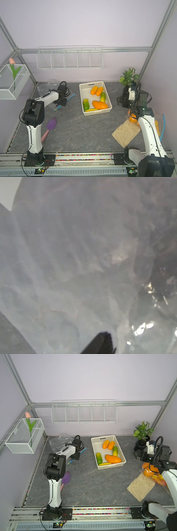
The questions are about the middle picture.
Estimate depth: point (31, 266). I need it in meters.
Its depth is about 0.165 m.
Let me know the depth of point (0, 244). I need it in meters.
It's 0.178 m away.
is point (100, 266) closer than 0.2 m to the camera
yes
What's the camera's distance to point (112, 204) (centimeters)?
Looks like 11.1 cm.
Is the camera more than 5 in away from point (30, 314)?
yes
